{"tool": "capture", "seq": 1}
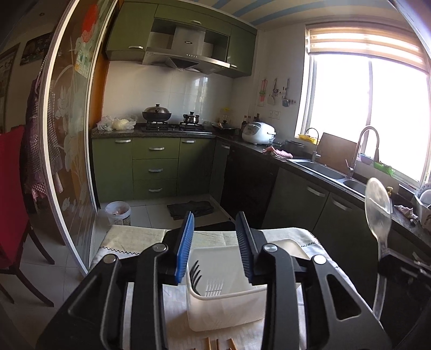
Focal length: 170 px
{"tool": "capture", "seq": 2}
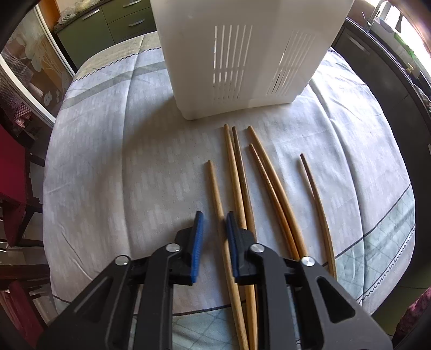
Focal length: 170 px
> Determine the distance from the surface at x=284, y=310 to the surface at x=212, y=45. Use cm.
13 cm
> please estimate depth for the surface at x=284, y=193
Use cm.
13 cm
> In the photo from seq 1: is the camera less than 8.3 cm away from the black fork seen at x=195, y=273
no
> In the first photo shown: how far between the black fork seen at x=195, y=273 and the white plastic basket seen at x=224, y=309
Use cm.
5 cm
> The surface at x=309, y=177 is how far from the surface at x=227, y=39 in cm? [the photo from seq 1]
183 cm
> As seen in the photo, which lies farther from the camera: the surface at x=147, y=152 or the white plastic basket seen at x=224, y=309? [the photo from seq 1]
the surface at x=147, y=152
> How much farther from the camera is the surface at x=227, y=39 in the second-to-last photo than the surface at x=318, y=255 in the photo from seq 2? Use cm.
139 cm
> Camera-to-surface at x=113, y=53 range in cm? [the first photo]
109 cm
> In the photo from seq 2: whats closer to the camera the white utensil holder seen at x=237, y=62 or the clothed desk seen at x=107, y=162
the white utensil holder
